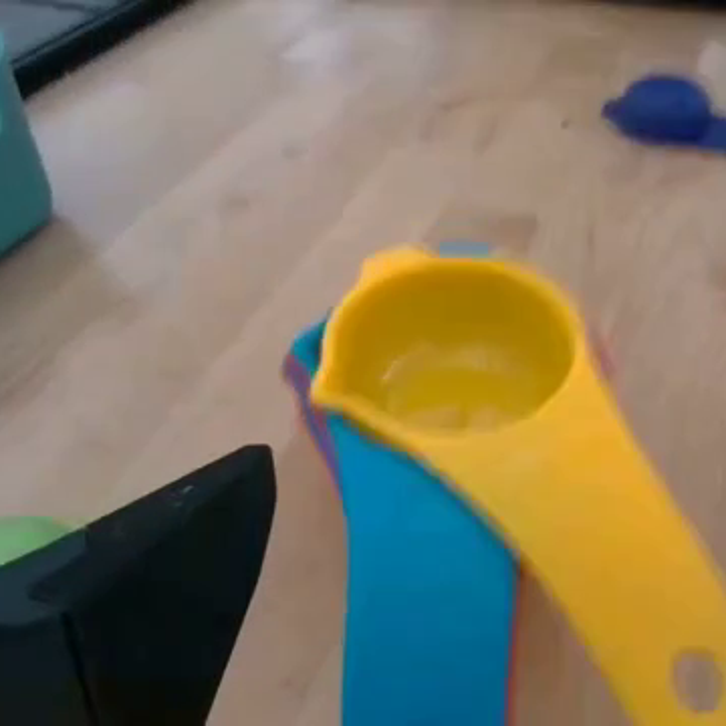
Q: Using a depth slice that isolates whichever of the light blue handle at 422,585 and the dark blue cup at 680,111 is nearer, would the slice contain the dark blue cup at 680,111?
A: no
Q: To carry the dark blue cup at 680,111 over to the light blue handle at 422,585, should the arm head toward the right side of the frame?
A: no
Q: Project the centers of the dark blue cup at 680,111 and the light blue handle at 422,585 onto the image's horizontal axis. Which end of the resulting interval, right or left, comes from the light blue handle at 422,585?
A: left
Q: A caption banner slides in from one edge of the photo. From which edge, top or bottom, must it come to cover the light blue handle at 422,585 before the dark blue cup at 680,111?
A: bottom
Q: If you crop this photo a little at a time from the bottom edge, which of the dark blue cup at 680,111 or the light blue handle at 422,585 gets cut off first?
A: the light blue handle
Q: A robot must accept the correct claim about distance to the camera. Which does it accept: the light blue handle at 422,585 is nearer or the dark blue cup at 680,111 is nearer?
A: the light blue handle is nearer
